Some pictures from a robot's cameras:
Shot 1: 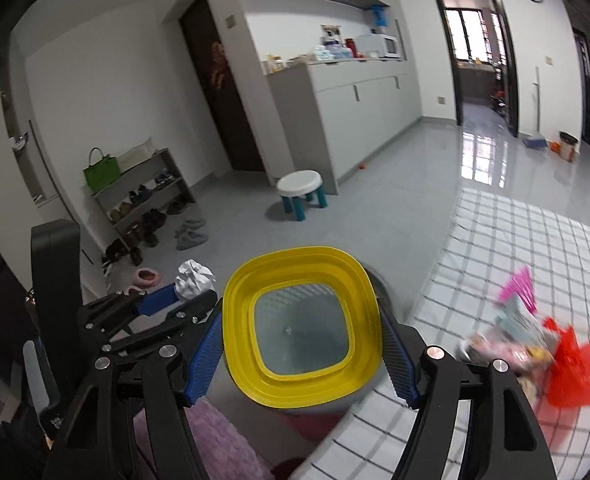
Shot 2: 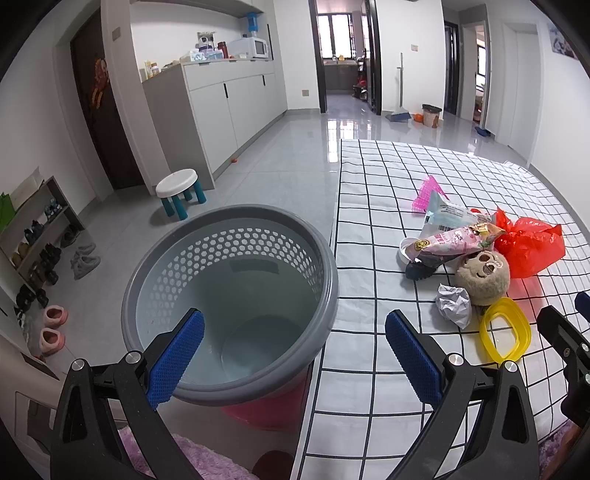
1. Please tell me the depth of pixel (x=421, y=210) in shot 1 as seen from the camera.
1186 millimetres
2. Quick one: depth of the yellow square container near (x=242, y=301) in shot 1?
112 millimetres
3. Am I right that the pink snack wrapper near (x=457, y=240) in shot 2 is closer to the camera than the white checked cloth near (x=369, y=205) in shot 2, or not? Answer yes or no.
Yes
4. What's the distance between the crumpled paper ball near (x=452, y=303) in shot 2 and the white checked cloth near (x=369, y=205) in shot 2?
197 millimetres
